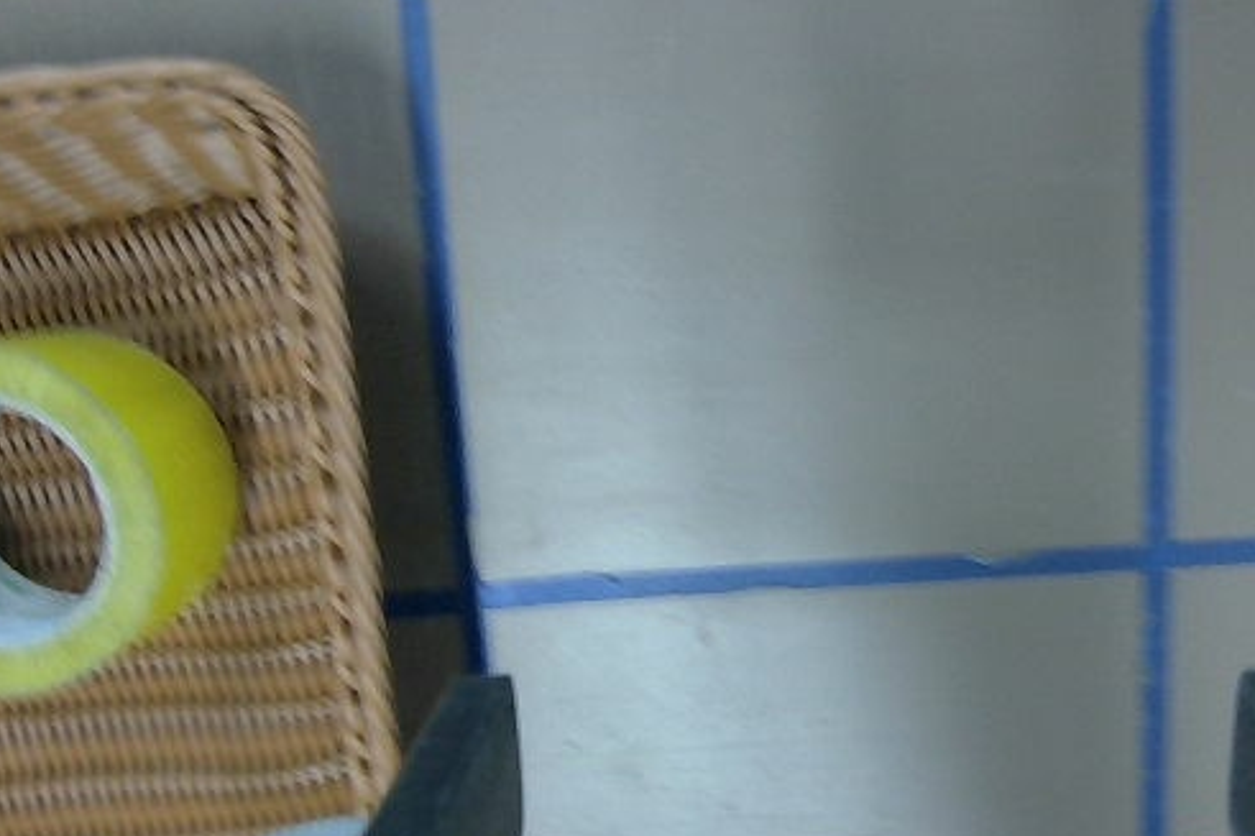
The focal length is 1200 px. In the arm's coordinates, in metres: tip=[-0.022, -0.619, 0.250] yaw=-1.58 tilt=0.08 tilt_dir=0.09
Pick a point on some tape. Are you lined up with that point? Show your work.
Tape: at (149, 446)
Where the gripper would land: (845, 441)
Offset right in the picture ≈ -0.212 m
Offset up in the picture ≈ 0.008 m
Picture right, in the arm's axes = (cos(yaw), sin(yaw)) = (cos(-1.58), sin(-1.58)) = (-0.009, -1.000)
Picture up, in the arm's axes = (-sin(yaw), cos(yaw)) = (1.000, -0.009)
Move = offset right * picture right + offset up * picture up = -0.212 * (-0.009, -1.000) + 0.008 * (1.000, -0.009) = (0.010, 0.212) m
Target = tip + move = (-0.022, -0.619) + (0.010, 0.212) = (-0.012, -0.407) m
Distance to move = sqrt(0.010^2 + 0.212^2) = 0.212 m
Lined up (within 0.02 m)? 0.212 >= 0.02, so no
